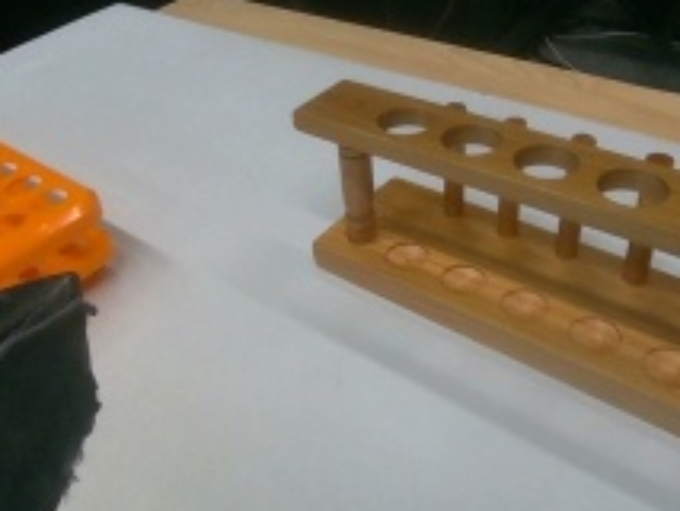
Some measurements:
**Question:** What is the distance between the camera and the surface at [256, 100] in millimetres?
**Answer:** 486

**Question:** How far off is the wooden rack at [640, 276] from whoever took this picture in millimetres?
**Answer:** 285

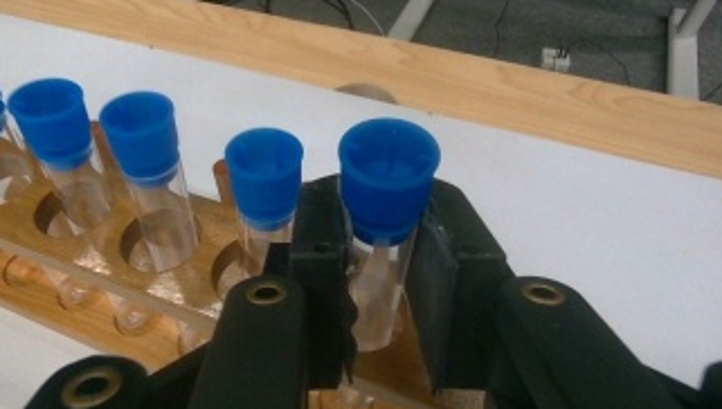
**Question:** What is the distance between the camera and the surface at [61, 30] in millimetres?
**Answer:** 344

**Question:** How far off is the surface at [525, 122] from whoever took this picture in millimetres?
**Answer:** 326

